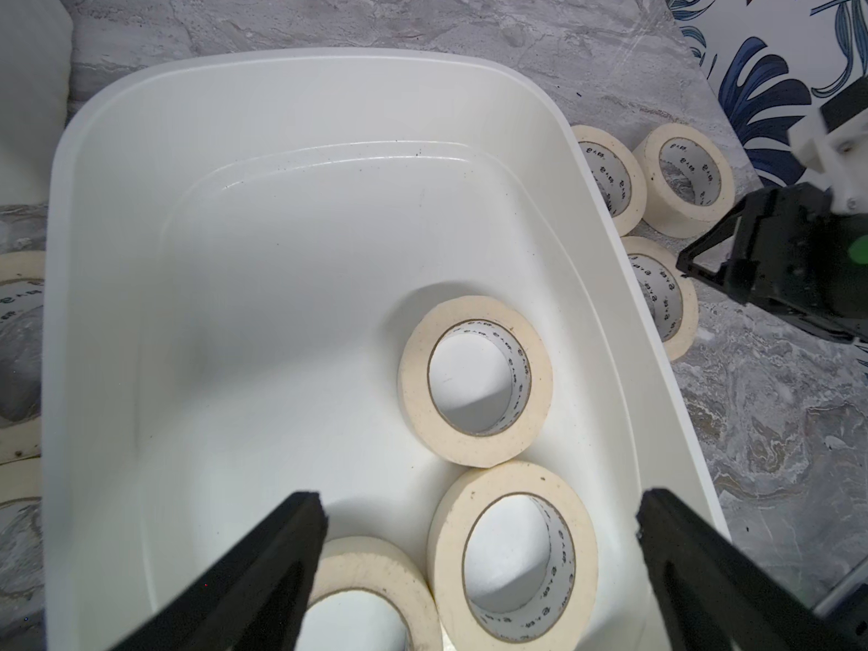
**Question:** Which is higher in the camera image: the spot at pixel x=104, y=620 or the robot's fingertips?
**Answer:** The robot's fingertips

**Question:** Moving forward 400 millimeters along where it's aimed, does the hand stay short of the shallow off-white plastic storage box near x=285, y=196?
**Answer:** No

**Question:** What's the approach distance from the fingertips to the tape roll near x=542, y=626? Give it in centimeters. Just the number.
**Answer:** 6.6

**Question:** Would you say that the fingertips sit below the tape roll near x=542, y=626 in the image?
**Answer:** No

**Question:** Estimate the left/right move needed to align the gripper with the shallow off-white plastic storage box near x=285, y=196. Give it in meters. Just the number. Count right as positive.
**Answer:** -0.162

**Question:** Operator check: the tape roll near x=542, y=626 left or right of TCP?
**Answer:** right

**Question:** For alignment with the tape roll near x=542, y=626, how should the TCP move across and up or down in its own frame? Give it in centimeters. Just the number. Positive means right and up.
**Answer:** 4.0, -20.0

